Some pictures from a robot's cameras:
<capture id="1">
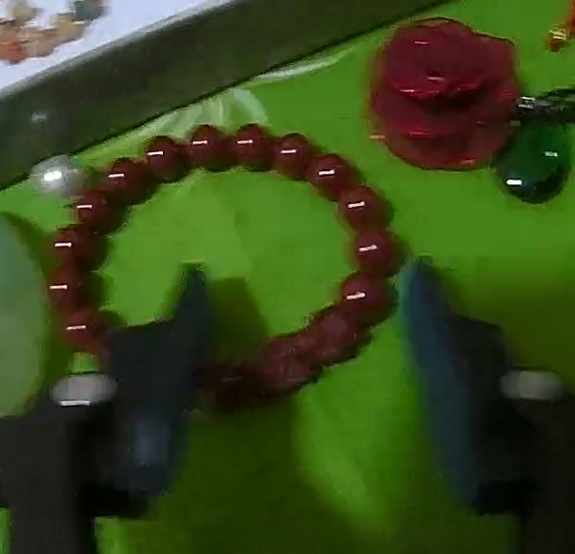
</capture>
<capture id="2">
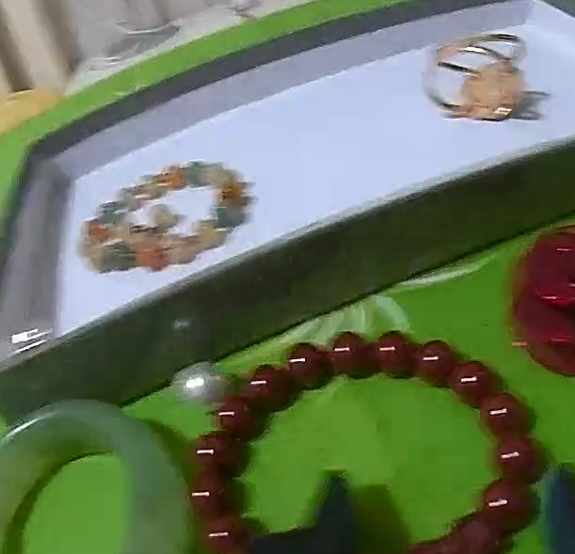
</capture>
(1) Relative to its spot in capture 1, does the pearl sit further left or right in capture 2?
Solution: right
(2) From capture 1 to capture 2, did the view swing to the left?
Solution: yes
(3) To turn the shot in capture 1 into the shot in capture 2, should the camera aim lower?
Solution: no
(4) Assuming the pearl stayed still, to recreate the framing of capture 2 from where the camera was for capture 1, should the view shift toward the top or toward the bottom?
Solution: toward the top
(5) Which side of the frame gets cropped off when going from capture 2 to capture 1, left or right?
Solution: left
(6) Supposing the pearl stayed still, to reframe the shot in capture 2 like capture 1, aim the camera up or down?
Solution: down
